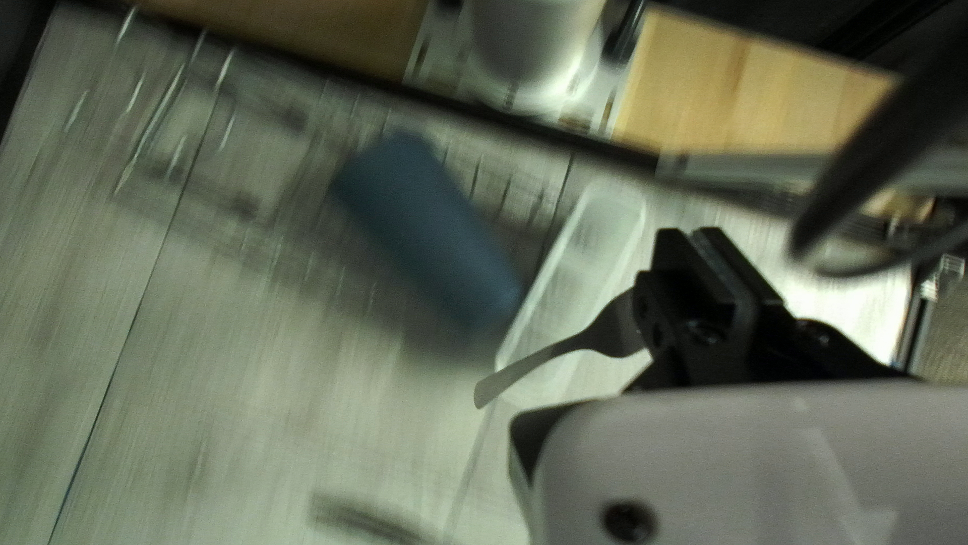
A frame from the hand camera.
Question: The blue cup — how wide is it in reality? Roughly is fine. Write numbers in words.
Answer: Six centimetres.

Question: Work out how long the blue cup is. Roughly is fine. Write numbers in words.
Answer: Fifteen centimetres.

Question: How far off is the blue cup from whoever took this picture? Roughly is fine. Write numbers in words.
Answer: Thirty-five centimetres.

